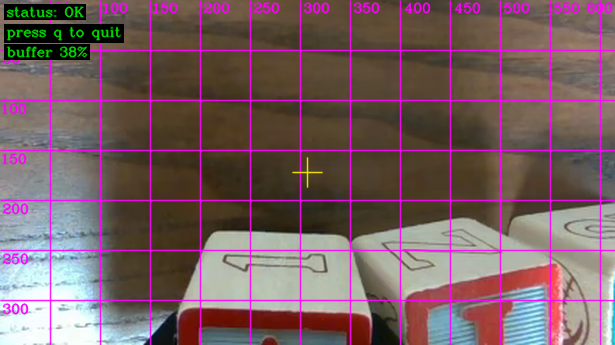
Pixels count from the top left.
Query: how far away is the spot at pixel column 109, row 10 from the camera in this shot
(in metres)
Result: Roughly 0.090 metres from the viewpoint.
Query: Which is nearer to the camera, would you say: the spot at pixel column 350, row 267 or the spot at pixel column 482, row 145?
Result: The spot at pixel column 350, row 267.
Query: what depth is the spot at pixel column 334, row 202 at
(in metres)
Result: 0.107 metres.
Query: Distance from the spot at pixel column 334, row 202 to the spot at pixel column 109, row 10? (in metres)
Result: About 0.062 metres apart.
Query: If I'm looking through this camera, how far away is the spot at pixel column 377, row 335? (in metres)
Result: It's roughly 0.083 metres from the lens.
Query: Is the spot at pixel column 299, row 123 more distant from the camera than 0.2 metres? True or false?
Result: False.
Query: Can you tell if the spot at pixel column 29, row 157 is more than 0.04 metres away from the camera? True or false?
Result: True.
